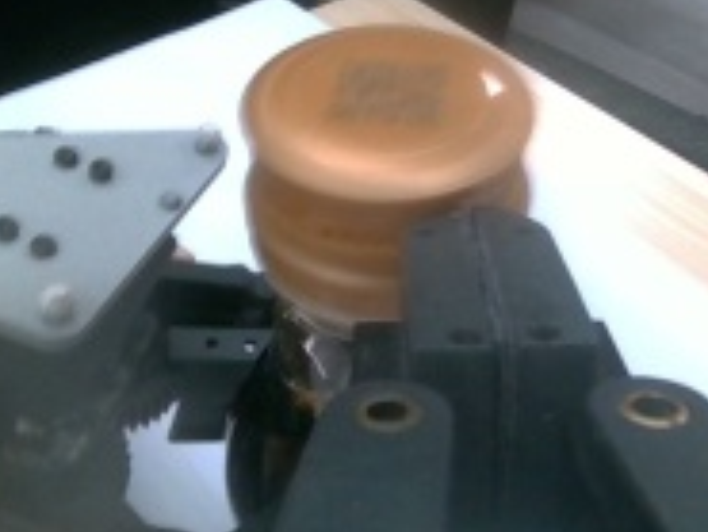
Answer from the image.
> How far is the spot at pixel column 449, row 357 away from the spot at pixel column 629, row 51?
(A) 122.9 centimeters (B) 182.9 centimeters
B
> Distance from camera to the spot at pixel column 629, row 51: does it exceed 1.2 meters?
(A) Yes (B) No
A
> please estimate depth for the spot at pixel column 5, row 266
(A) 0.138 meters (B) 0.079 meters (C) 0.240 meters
A
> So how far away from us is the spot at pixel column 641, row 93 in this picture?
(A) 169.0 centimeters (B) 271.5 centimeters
A
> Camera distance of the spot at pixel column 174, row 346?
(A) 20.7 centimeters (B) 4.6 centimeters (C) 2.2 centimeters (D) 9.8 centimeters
A
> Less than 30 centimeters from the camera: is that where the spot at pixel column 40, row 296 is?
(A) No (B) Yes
B
